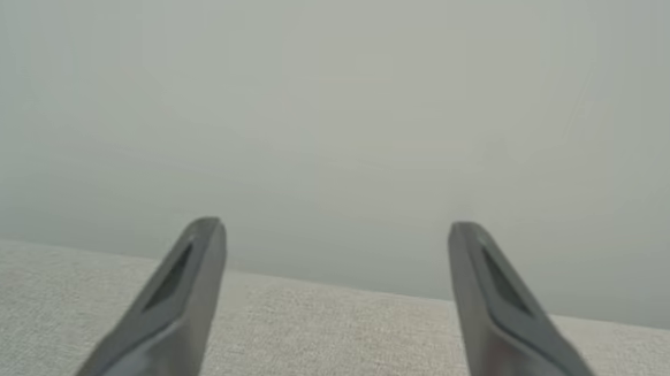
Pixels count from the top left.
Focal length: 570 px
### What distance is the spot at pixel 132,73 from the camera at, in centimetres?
about 64 centimetres

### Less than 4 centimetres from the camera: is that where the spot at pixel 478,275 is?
no

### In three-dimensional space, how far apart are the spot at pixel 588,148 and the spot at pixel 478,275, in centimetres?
about 49 centimetres

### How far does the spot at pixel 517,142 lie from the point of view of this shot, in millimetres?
about 549 millimetres

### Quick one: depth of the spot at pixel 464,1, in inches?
about 20 inches

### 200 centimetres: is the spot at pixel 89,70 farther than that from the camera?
no

